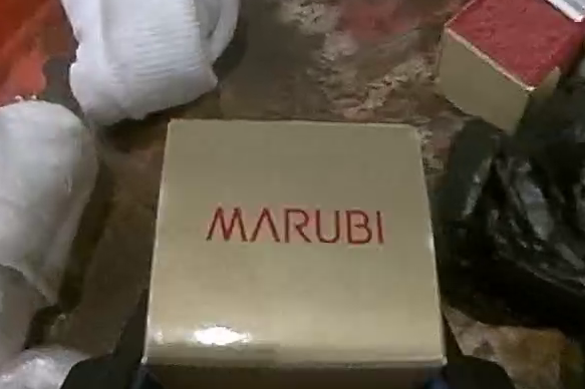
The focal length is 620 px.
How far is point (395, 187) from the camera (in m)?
0.099
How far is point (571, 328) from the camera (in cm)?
12.2
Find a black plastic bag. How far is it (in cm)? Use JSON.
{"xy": [538, 211], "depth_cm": 12.0}
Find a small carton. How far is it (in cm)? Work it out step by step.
Pixel: (293, 261)
Edge pixels: (152, 269), (436, 273)
Size in the image = √((436 − 152)² + (273 − 269)²) = 284 px
Physical size ≈ 4.4 cm
Depth = focal length × physical size ÷ size in the image = 620 × 4.4 ÷ 284 = 9.6 cm
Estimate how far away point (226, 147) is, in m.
0.103
